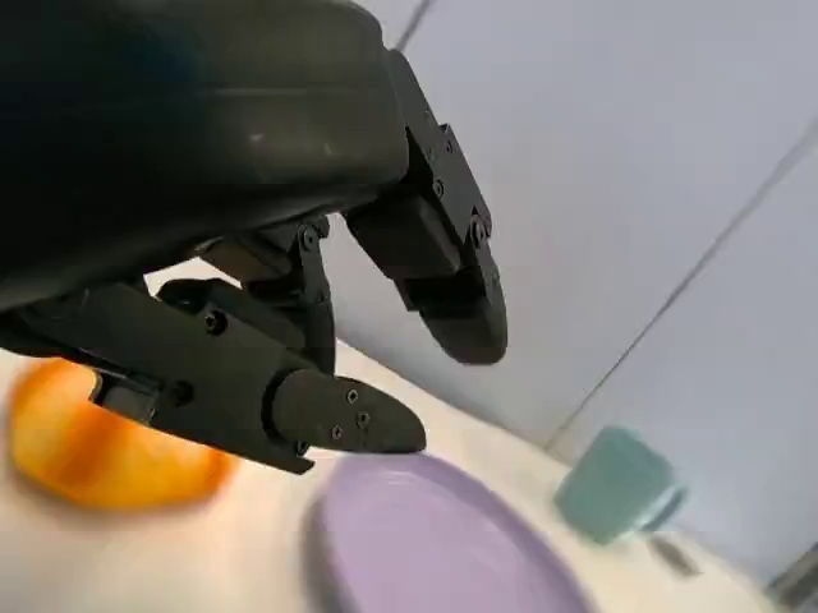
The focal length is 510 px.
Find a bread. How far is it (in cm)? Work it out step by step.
Position in the image: (108, 448)
Opposite edges: (12, 396), (189, 503)
Span in pixels = √((189 - 12)² + (503 - 396)²) = 207 px
True span ≈ 9.1 cm
Depth = focal length × true span / span in pixels = 510 × 9.1 / 207 = 22.4 cm
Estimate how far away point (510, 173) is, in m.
0.503
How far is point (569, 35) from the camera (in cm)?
45.6
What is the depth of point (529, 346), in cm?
56.0
